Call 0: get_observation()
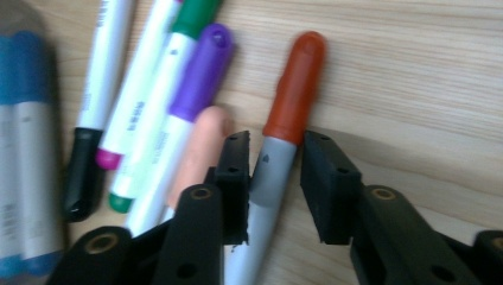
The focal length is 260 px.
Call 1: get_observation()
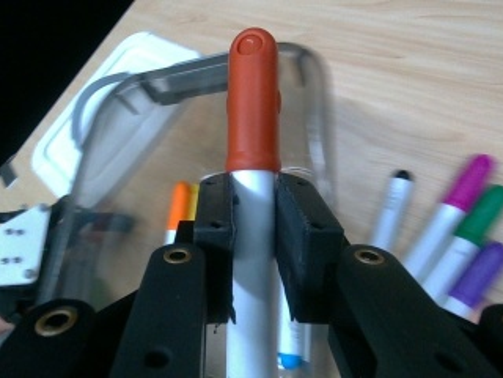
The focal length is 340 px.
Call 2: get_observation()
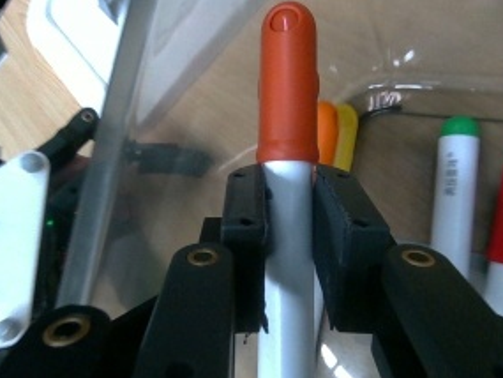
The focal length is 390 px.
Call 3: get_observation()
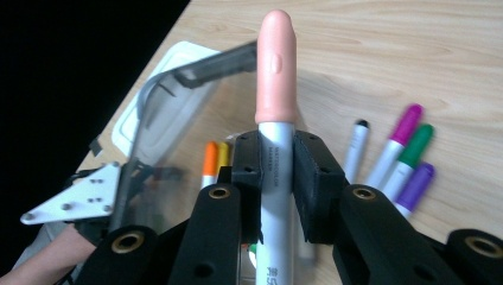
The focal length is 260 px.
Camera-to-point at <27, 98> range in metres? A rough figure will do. The distance between the lens and the point at <27, 98> is 0.61 m.
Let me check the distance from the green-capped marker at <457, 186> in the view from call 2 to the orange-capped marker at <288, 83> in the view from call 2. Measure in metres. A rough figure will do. Measured point to point, the green-capped marker at <457, 186> in the view from call 2 and the orange-capped marker at <288, 83> in the view from call 2 are 0.09 m apart.
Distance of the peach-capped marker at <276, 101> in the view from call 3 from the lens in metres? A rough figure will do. Relative to the camera, the peach-capped marker at <276, 101> in the view from call 3 sits at a depth of 0.10 m.
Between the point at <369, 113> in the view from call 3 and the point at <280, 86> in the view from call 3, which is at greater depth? Comparing the point at <369, 113> in the view from call 3 with the point at <280, 86> in the view from call 3, the object at greater depth is the point at <369, 113> in the view from call 3.
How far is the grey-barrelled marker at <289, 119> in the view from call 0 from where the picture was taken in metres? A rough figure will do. By my estimate, the grey-barrelled marker at <289, 119> in the view from call 0 is 0.10 m from the camera.
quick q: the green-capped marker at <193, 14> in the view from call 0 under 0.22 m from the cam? Yes
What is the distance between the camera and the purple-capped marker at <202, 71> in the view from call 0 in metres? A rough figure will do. The photo places the purple-capped marker at <202, 71> in the view from call 0 at a depth of 0.12 m.
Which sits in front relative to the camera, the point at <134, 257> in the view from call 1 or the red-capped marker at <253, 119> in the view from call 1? Between the point at <134, 257> in the view from call 1 and the red-capped marker at <253, 119> in the view from call 1, the one that comes first in depth is the red-capped marker at <253, 119> in the view from call 1.
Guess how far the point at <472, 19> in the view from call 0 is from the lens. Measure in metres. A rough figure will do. The point at <472, 19> in the view from call 0 sits 0.10 m from the camera.
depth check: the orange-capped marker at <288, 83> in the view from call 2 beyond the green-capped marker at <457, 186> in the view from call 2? No
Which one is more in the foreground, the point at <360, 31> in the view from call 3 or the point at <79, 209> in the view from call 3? Looking at the point at <360, 31> in the view from call 3 and the point at <79, 209> in the view from call 3, the camera sits closer to the point at <79, 209> in the view from call 3.
